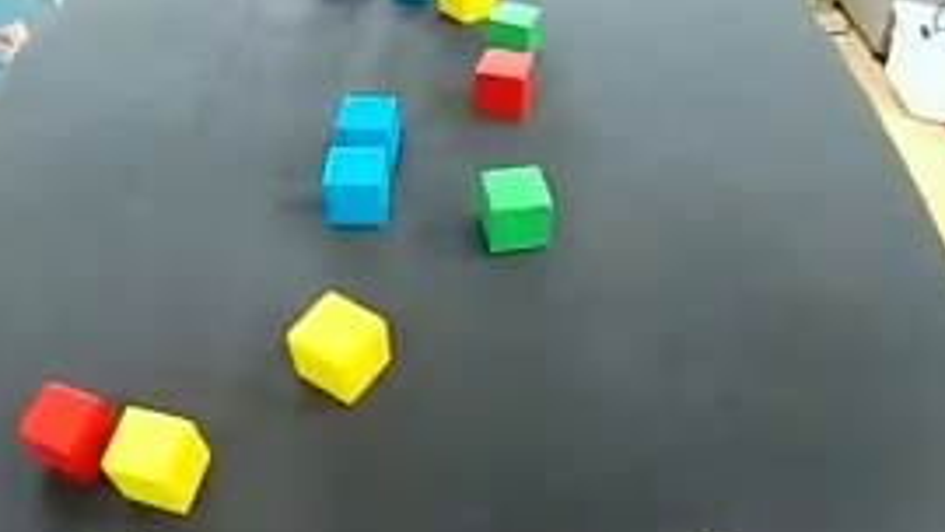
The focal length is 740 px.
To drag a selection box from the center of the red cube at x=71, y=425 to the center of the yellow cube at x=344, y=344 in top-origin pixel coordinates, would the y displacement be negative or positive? Negative
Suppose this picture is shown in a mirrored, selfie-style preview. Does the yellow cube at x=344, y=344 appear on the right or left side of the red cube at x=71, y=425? Left
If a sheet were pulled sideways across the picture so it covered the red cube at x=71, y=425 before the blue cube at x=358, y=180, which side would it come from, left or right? Left
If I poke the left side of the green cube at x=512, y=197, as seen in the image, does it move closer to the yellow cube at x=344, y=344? No
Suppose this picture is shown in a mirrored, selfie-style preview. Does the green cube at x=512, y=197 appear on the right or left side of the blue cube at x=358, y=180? Left
